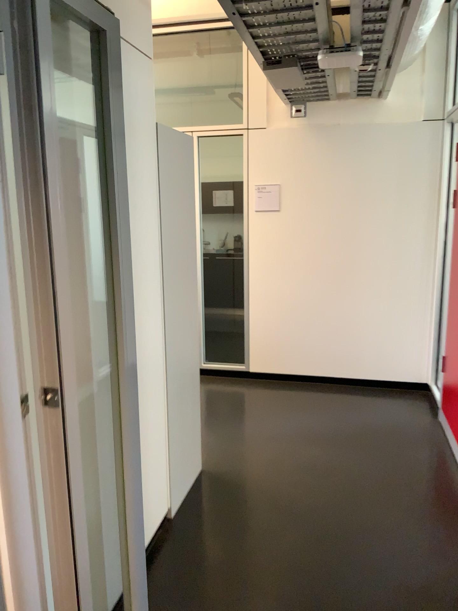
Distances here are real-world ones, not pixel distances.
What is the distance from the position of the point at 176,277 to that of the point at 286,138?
213 centimetres

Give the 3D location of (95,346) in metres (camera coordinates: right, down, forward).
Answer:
(-0.46, 0.16, 1.76)

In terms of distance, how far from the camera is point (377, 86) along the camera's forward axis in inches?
130

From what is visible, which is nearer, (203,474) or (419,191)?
(203,474)

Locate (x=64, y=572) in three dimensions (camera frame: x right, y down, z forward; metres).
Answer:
(-0.46, 0.77, 1.42)

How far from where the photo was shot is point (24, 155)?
1.19 meters

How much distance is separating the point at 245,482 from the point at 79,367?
155 centimetres

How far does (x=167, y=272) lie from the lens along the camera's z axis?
2.50 metres

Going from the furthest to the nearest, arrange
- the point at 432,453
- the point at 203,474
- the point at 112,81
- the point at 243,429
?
the point at 243,429 > the point at 432,453 > the point at 203,474 > the point at 112,81

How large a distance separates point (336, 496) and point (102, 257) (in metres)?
1.82

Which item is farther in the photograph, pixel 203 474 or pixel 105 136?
pixel 203 474

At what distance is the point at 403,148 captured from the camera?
3.96 m

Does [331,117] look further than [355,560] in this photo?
Yes

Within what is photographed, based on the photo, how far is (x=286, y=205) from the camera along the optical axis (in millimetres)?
4246

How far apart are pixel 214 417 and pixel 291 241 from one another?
160 centimetres

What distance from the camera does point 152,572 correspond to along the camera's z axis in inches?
84.0

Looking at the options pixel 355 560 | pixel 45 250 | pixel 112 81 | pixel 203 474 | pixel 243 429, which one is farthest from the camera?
pixel 243 429

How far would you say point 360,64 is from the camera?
8.91 ft

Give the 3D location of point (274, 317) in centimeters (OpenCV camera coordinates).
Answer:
(41, 16, 445)

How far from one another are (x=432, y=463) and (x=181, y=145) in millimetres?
2335

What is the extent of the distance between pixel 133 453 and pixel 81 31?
1383 mm

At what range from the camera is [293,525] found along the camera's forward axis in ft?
8.05

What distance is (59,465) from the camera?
54.5 inches
